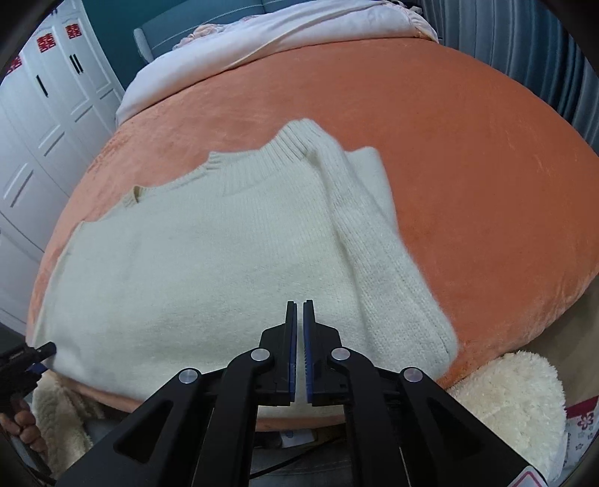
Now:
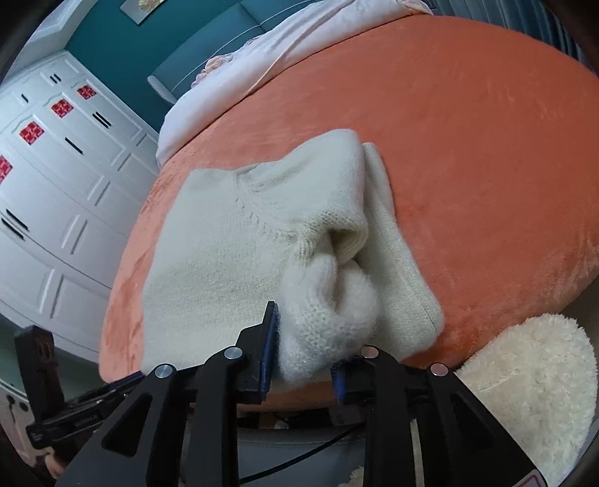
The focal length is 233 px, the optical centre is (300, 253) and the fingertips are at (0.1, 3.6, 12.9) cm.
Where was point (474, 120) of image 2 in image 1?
[478, 156]
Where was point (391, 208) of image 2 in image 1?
[394, 224]
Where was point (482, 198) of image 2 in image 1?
[483, 236]
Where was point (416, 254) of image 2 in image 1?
[425, 278]
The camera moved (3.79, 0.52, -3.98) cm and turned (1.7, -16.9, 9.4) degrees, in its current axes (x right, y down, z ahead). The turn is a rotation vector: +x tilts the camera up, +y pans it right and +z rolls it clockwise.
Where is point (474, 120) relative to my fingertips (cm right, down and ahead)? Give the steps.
Same point in image 1: (478, 156)
Lens distortion: significant, but it mostly cancels in the depth
Without the rotation = (478, 156) rotated by (-1.7, 16.9, -9.4) degrees = (591, 90)
Parallax in x = 591 − 474 = 117 px
Pixels from centre = 591 − 300 = 291 px
Depth = (focal length × move right − pixels from centre × move ahead) ÷ parallax = (233 × 3.79 − 291 × (-3.98)) ÷ 117 = (883.07 − (-1158.18)) ÷ 117 = 2041.25 ÷ 117 = 17.4 cm
Right of the camera ≈ 19.6 cm
Down from the camera ≈ -15.0 cm
From the fingertips = (right, down, depth) − fingertips = (19.6, -15.0, 17.4) − (0.1, 3.6, 12.9) = (19.5, -18.6, 4.5) cm
Would the fingertips close on that exact spot? no
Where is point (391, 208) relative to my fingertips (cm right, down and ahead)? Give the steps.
Same point in image 1: (394, 224)
Lens distortion: small
Without the rotation = (394, 224) rotated by (-1.7, 16.9, -9.4) degrees = (480, 202)
Parallax in x = 480 − 391 = 89 px
Pixels from centre = 480 − 300 = 180 px
Depth = (focal length × move right − pixels from centre × move ahead) ÷ parallax = (233 × 3.79 − 180 × (-3.98)) ÷ 89 = (883.07 − (-716.4)) ÷ 89 = 1599.47 ÷ 89 = 18.0 cm
Right of the camera ≈ 7.5 cm
Down from the camera ≈ -3.8 cm
From the fingertips = (right, down, depth) − fingertips = (7.5, -3.8, 18.0) − (0.1, 3.6, 12.9) = (7.4, -7.4, 5.1) cm
Would the fingertips close on that exact spot? no
